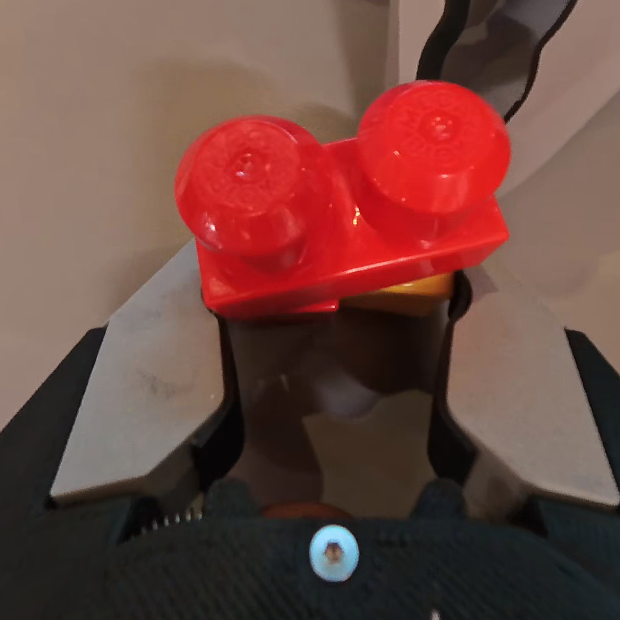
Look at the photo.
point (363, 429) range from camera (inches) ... 6
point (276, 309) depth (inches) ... 4
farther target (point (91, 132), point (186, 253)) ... point (91, 132)
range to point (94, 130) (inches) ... 6
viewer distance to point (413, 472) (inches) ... 5
